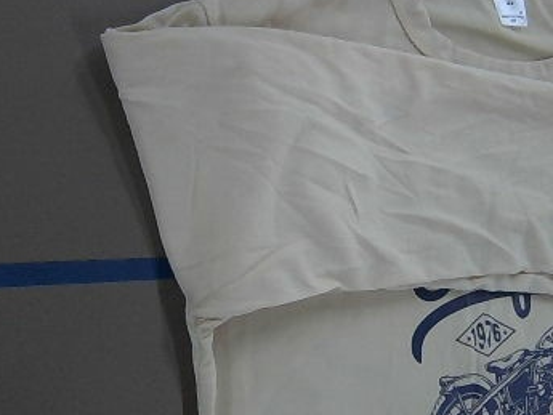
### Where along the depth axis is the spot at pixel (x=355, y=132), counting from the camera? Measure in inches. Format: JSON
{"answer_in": 15}

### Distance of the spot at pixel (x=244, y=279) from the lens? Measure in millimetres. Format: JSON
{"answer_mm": 328}

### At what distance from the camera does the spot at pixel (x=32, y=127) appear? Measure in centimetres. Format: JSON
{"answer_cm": 33}

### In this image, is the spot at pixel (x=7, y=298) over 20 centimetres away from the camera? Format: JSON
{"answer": true}

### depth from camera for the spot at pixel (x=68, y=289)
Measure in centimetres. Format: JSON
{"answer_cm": 33}

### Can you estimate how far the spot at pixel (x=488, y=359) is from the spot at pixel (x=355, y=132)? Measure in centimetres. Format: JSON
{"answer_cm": 14}

